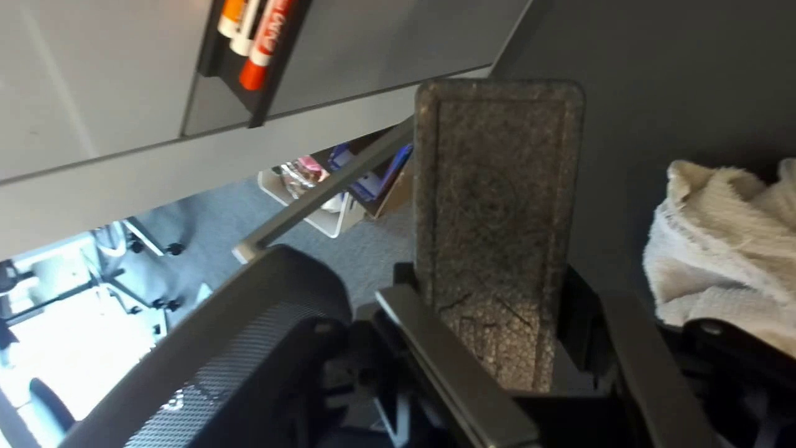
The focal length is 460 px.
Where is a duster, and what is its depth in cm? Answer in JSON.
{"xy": [494, 193], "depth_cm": 14.4}
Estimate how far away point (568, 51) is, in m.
0.371
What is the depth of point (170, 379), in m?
0.207
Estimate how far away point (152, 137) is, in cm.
47.5
